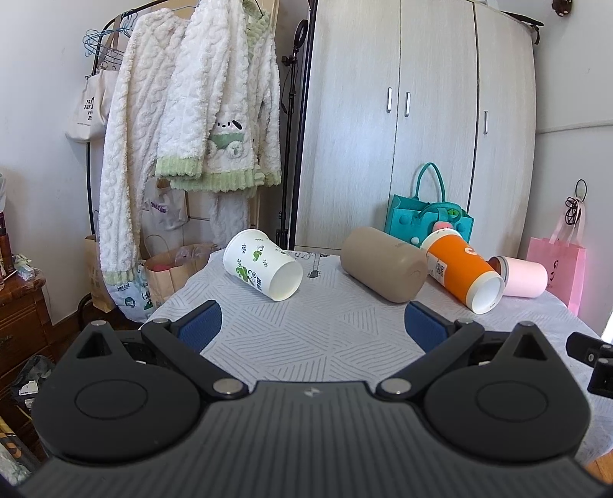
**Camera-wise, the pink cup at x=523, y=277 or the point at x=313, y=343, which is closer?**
point at x=313, y=343

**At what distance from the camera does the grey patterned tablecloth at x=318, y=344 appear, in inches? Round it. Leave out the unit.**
10

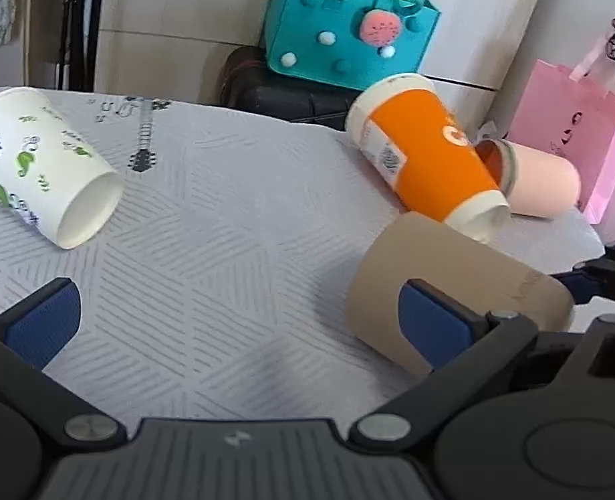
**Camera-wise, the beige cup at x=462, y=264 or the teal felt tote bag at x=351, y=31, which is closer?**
beige cup

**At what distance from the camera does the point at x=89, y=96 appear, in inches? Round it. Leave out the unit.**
14

